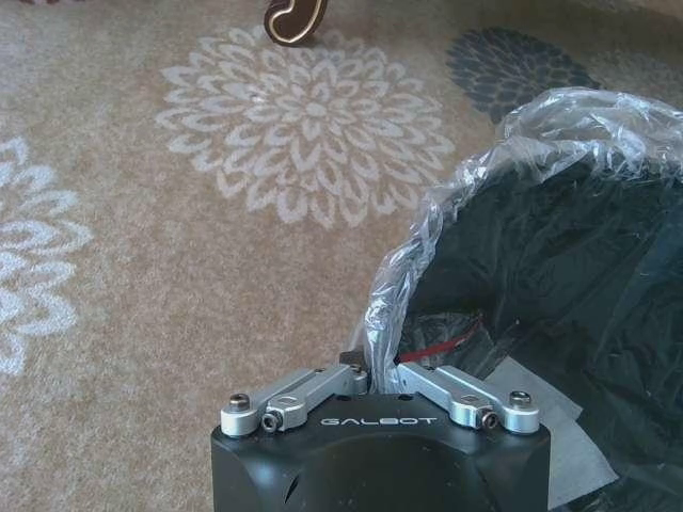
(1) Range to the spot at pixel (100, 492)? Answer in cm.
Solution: 35.3 centimetres
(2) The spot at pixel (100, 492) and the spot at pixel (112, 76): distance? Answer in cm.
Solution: 52.7 centimetres
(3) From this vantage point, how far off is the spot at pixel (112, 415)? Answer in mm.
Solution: 383 millimetres
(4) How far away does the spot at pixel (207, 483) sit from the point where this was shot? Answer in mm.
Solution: 374 millimetres
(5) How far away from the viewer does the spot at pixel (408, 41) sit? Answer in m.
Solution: 0.806 metres
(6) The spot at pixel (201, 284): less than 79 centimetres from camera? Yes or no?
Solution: yes
